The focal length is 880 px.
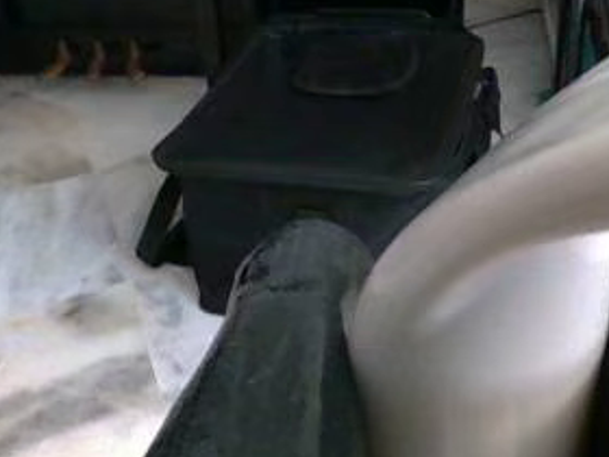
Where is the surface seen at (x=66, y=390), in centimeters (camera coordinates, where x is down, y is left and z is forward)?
(18.7, 27.3, 102.8)

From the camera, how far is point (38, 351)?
3.558ft

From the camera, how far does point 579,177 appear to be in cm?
6.7

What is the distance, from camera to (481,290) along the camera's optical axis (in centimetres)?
5.9

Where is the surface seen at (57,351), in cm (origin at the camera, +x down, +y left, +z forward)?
(14.9, 29.7, 108.1)

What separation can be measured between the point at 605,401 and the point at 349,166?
0.887 metres

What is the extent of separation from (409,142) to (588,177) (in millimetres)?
925

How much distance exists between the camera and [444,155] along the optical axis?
955 millimetres

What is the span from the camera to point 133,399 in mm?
1008

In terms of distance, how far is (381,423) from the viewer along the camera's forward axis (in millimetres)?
69

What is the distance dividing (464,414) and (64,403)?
100.4 centimetres

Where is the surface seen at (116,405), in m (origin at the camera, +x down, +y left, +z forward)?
(0.200, 0.210, 1.002)

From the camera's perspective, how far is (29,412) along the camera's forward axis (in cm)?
100.6

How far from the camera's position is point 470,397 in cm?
6.5

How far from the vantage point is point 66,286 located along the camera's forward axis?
46.57 inches
